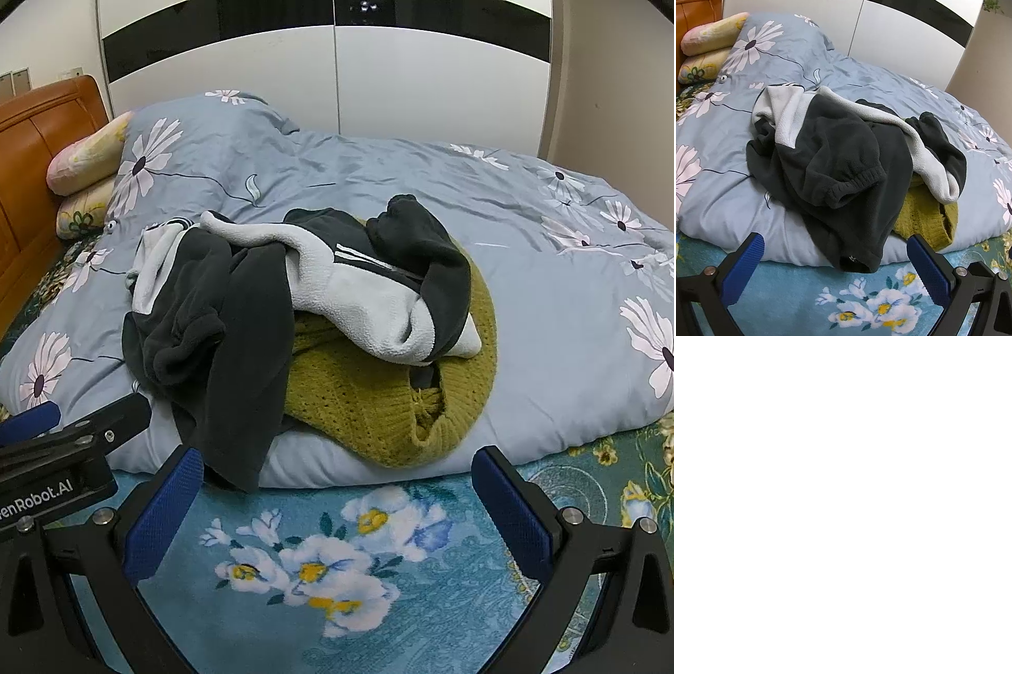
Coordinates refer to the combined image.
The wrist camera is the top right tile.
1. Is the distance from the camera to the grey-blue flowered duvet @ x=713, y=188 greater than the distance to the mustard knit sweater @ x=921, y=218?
No.
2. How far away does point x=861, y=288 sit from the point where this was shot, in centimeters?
~23.4 centimeters.
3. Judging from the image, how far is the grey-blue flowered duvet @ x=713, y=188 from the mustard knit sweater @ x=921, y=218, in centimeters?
~33.5 centimeters.
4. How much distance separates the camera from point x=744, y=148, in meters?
~0.270 meters.
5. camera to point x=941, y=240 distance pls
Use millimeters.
~235 millimeters.
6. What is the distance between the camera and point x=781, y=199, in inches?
~9.2 inches.
